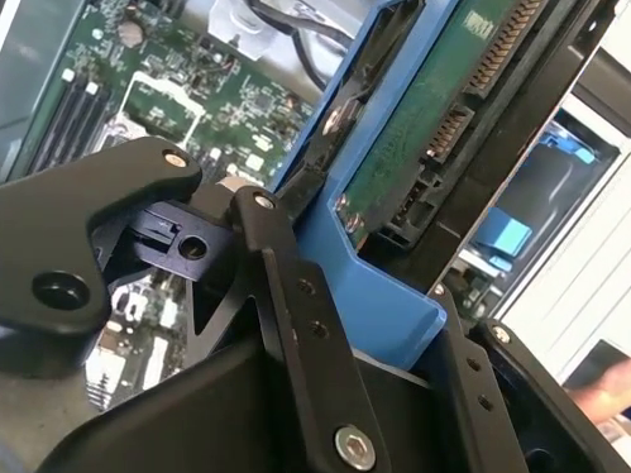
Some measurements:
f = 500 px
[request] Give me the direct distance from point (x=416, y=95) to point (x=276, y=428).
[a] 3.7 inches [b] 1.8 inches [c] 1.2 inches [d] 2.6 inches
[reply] [a]
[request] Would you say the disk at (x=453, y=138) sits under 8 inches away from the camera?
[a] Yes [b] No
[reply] [a]
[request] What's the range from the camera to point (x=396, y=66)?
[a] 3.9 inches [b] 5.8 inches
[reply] [b]
